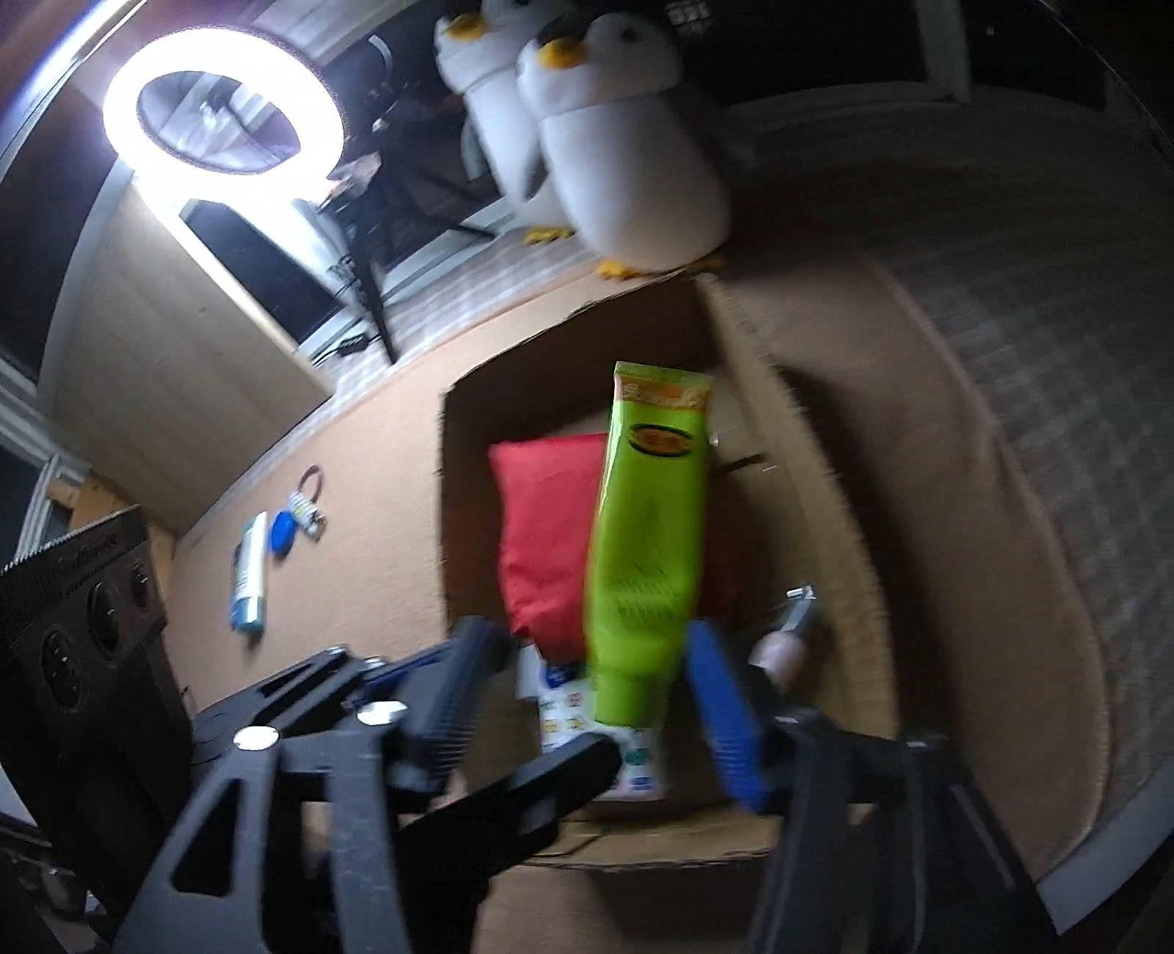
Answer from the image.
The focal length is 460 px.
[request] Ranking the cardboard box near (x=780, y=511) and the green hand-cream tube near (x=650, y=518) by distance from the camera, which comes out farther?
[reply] cardboard box
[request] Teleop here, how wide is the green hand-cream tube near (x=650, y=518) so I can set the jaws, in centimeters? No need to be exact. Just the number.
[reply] 4
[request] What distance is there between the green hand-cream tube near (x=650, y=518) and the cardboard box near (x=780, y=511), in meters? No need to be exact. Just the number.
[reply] 0.09
